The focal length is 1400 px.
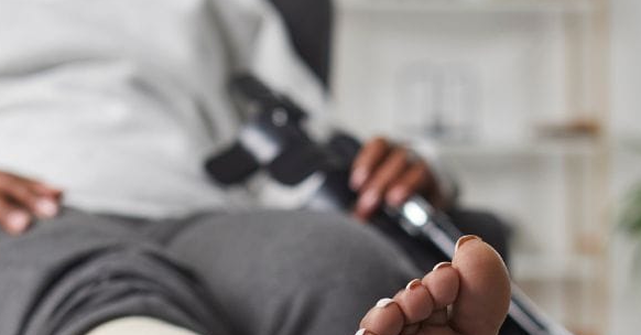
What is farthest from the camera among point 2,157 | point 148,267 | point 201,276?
point 2,157

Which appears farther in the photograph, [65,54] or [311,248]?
[65,54]

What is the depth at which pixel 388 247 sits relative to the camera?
1.05m

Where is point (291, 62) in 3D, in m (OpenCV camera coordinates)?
(-0.03, -0.12, 1.59)

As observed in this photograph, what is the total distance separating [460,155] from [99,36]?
2484 millimetres

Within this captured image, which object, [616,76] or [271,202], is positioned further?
[616,76]

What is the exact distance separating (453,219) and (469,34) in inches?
104

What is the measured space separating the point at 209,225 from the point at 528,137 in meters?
2.82

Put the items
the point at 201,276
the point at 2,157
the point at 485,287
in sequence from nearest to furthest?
the point at 485,287 < the point at 201,276 < the point at 2,157

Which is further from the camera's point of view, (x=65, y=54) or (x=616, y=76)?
(x=616, y=76)

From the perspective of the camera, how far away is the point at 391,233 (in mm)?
1242

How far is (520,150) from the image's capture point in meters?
3.67

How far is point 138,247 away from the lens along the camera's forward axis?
913mm

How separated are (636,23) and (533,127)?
40 cm

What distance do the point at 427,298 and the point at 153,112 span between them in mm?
830

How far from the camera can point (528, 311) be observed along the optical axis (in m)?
1.18

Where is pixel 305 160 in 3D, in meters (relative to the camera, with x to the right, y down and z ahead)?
(-0.01, -0.01, 1.22)

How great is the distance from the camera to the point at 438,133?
3740mm

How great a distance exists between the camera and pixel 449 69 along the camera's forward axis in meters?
3.86

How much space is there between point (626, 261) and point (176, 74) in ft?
8.59

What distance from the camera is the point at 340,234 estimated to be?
1025mm

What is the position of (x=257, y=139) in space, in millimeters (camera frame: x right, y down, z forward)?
(-57, -25, 1260)

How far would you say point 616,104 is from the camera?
153 inches
